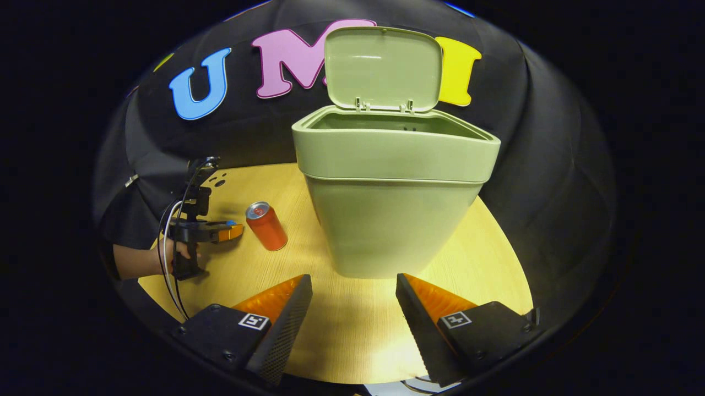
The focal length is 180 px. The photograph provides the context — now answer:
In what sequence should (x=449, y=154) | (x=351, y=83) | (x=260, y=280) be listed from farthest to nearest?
(x=260, y=280), (x=351, y=83), (x=449, y=154)

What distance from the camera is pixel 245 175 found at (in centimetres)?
66.0

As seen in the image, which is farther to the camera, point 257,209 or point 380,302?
point 257,209

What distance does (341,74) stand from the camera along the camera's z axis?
0.213 m

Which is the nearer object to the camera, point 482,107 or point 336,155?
point 336,155

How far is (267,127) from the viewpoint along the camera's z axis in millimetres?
512

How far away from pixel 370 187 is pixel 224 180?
2.540 ft

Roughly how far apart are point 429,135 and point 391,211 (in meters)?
0.087

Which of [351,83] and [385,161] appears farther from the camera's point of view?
[351,83]

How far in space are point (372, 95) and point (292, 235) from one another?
37.6cm

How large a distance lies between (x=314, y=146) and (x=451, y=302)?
15.6 centimetres

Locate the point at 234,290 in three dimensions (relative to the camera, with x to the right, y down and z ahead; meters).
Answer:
(-0.250, 0.207, 0.270)

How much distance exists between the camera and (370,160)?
12.6 cm

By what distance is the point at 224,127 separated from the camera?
477mm

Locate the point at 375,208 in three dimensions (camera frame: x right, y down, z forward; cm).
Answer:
(2.2, 0.5, 16.5)

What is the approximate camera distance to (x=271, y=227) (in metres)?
0.323

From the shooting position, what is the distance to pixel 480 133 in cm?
13.4

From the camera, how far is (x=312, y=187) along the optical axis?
0.160 metres

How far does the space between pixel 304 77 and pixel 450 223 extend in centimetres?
52.7

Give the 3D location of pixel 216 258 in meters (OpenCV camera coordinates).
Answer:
(-0.343, 0.157, 0.329)

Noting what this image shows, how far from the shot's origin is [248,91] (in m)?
0.370

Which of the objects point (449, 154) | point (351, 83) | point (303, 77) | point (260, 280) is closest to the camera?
point (449, 154)

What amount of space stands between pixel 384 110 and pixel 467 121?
1.326ft
